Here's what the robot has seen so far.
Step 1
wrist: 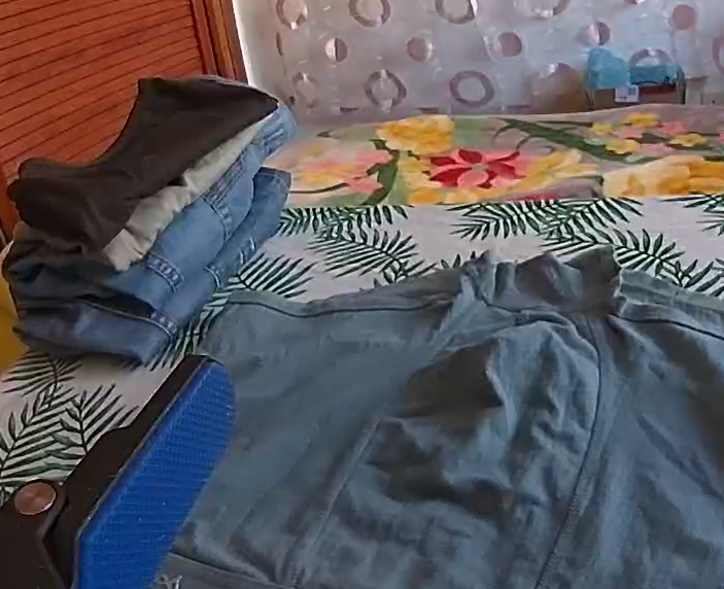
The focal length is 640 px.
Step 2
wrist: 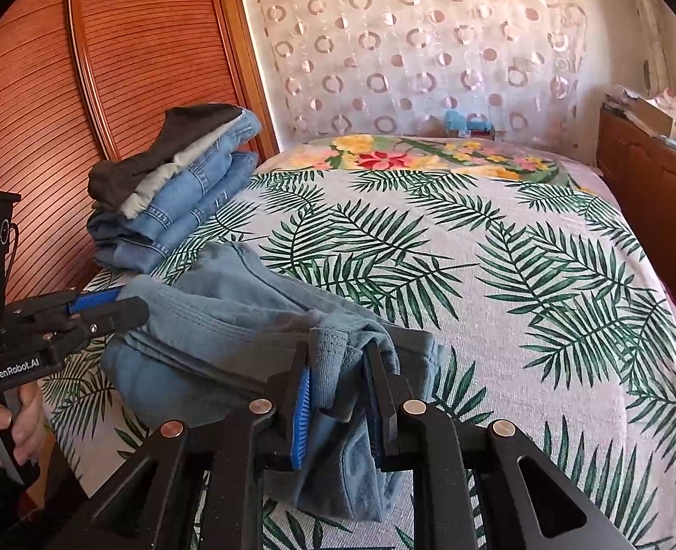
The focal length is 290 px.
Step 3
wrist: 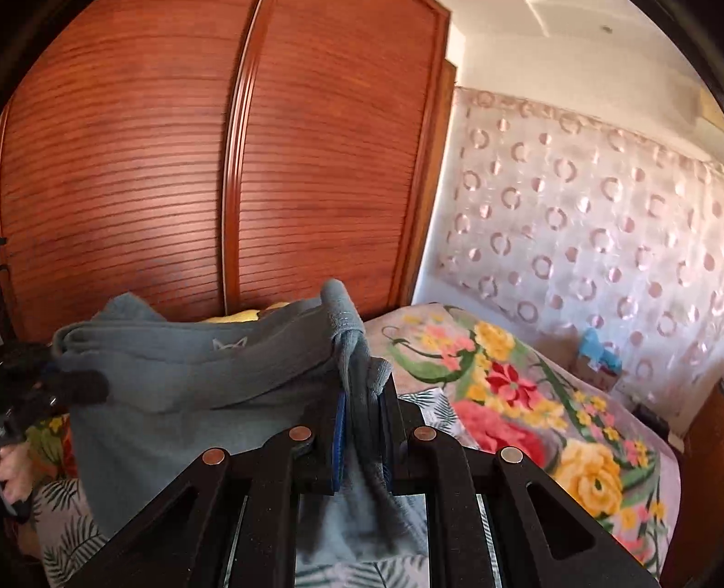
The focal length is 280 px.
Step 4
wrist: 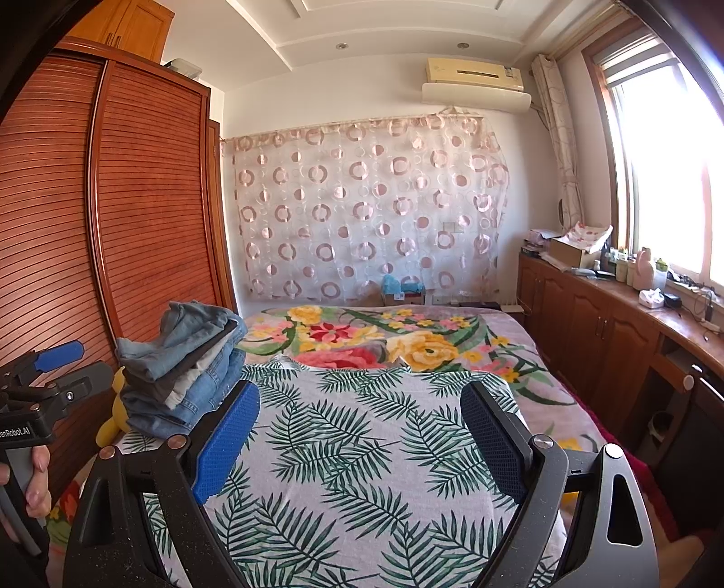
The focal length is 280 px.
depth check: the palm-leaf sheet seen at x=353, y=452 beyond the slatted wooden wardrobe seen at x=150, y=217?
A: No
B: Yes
A: No
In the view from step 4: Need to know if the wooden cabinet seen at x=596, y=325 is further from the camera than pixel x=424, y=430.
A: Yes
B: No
A: Yes
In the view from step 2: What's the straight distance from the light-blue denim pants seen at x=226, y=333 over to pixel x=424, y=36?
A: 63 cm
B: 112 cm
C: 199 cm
C: 199 cm
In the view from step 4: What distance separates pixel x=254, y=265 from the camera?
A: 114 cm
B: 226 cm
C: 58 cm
B: 226 cm
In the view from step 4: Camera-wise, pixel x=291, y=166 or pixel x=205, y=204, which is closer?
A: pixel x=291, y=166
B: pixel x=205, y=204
B: pixel x=205, y=204
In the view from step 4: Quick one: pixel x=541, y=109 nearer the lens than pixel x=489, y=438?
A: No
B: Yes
A: No
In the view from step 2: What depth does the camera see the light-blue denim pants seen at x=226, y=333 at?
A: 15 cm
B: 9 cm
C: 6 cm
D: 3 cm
A: 15 cm
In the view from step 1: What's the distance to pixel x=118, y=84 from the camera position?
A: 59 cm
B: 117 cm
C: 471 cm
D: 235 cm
B: 117 cm
